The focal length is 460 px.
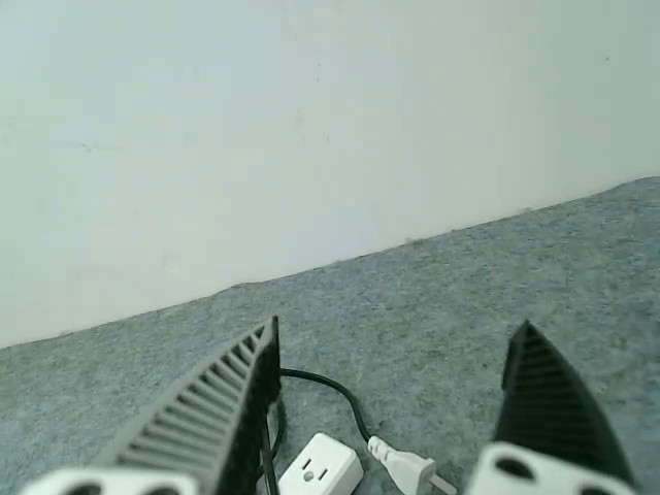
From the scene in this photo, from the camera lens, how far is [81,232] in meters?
0.45

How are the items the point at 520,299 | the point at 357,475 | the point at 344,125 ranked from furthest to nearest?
the point at 344,125 > the point at 520,299 > the point at 357,475

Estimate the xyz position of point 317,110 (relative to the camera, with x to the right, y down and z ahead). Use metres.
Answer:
(-0.012, -0.124, 0.418)

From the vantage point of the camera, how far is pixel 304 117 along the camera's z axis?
1.377 feet

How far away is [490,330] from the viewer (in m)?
0.33

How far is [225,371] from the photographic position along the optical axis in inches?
3.89

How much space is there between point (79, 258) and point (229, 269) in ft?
0.48

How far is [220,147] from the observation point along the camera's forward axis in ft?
1.40

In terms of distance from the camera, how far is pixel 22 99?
393 millimetres

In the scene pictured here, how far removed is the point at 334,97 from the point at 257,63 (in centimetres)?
7.2

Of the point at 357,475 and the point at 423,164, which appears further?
the point at 423,164

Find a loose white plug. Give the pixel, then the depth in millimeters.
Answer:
(404, 469), 234 millimeters

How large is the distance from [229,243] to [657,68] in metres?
0.43

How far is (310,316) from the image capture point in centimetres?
40.7

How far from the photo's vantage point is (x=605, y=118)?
43.3 centimetres

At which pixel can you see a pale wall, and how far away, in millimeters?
[310, 135], 428 millimeters

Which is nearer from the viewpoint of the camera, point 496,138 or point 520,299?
point 520,299

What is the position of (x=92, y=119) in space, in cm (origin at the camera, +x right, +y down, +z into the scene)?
(-20.6, -11.3, 40.6)

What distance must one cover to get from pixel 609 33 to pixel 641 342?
0.27m
